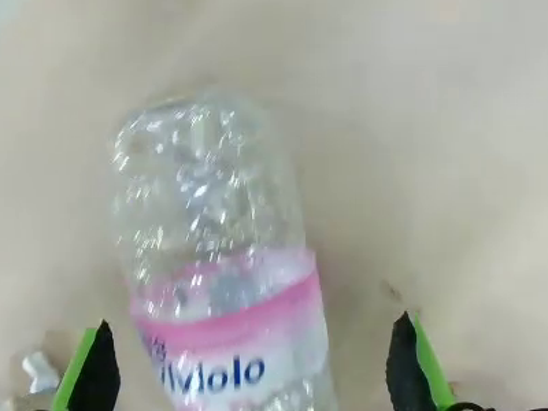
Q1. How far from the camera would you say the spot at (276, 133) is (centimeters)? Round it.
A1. ~16 centimeters

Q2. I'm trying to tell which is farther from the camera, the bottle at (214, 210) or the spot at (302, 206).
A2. the spot at (302, 206)

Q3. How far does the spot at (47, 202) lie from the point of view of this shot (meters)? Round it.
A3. ~0.18 meters

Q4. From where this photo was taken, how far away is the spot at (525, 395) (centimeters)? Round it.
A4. ~19 centimeters

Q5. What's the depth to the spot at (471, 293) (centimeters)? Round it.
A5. ~18 centimeters

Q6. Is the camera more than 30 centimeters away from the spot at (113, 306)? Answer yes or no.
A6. no

